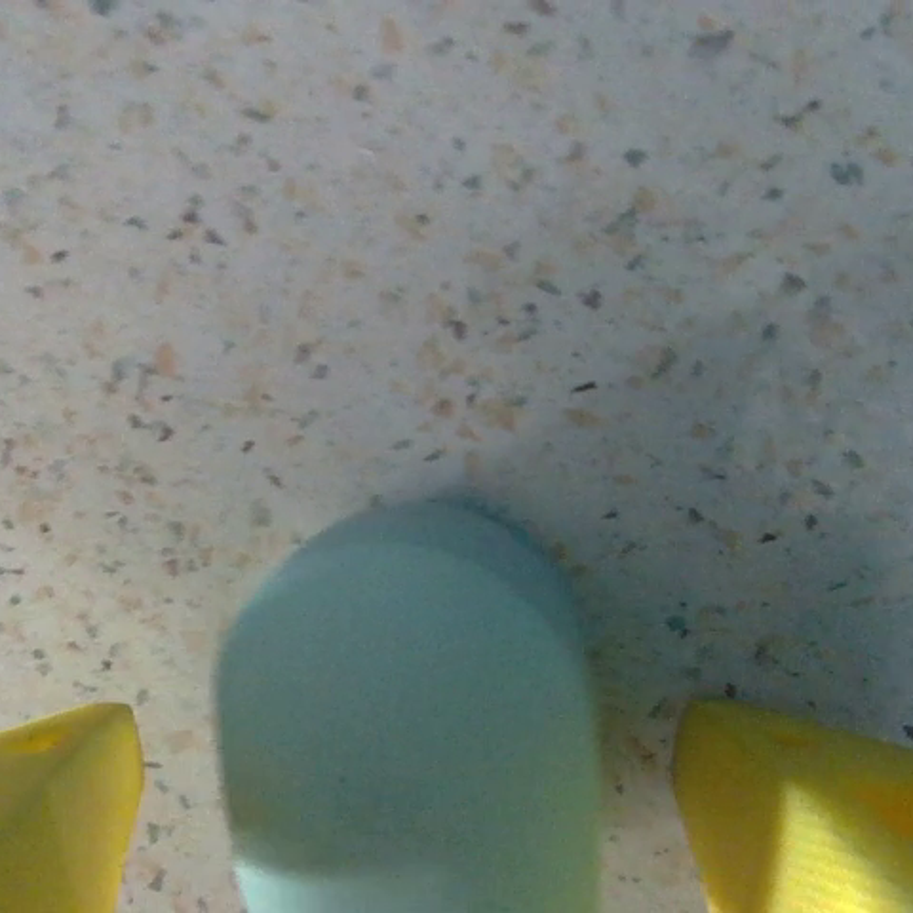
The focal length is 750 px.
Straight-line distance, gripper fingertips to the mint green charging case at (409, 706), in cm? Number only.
1.8
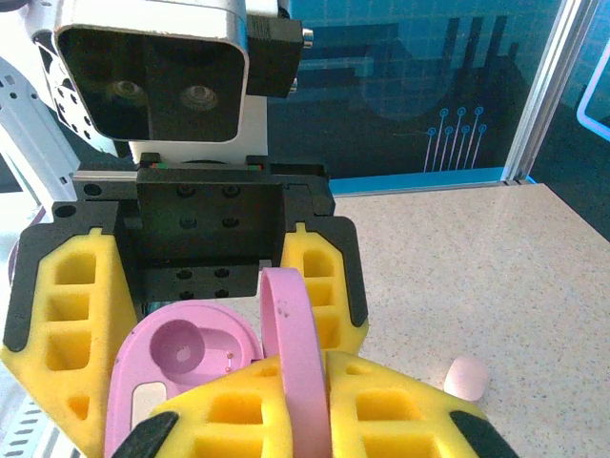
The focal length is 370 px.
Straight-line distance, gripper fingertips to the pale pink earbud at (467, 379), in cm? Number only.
39.6
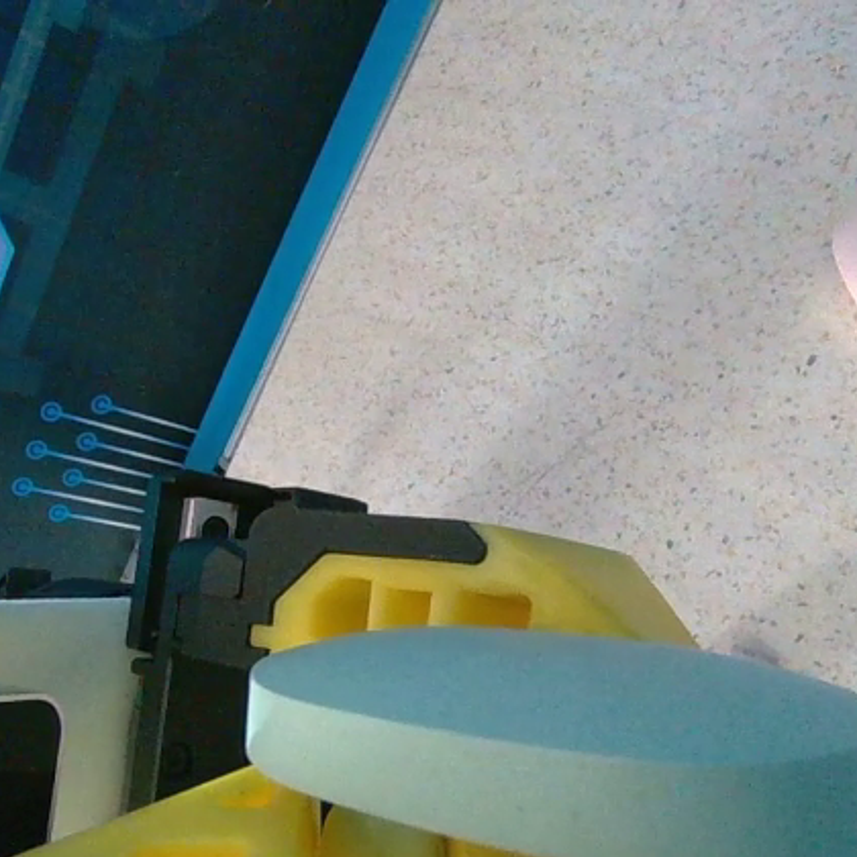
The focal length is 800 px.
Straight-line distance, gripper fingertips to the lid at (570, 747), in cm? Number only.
4.3
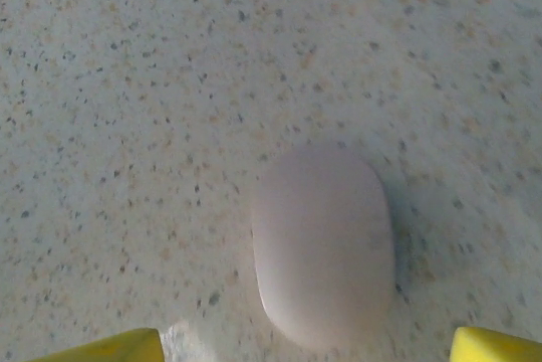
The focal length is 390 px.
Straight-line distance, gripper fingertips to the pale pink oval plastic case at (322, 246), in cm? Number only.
2.9
